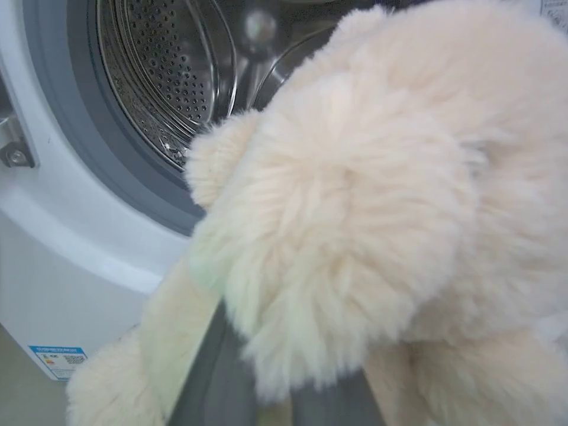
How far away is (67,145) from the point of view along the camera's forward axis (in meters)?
0.224

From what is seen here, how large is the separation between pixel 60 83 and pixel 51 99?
1.5 centimetres

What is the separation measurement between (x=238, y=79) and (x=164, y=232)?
1.272 feet

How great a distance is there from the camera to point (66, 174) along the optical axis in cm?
23.8

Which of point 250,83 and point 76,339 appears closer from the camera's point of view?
point 76,339

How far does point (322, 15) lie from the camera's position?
49.9cm

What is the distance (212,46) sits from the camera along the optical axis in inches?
20.29

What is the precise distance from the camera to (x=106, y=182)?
0.244 meters

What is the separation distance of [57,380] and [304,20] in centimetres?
72.7

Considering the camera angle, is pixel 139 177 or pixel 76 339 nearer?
pixel 139 177

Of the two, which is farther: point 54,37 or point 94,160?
point 94,160

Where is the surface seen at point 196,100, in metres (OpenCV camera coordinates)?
(-0.175, -0.224, 0.565)

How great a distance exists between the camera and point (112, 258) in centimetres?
29.5

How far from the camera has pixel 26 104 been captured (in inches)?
7.90

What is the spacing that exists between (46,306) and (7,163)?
0.176 meters

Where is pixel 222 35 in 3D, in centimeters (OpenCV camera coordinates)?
(-11.1, -32.0, 50.6)

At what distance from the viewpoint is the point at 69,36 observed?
7.17 inches
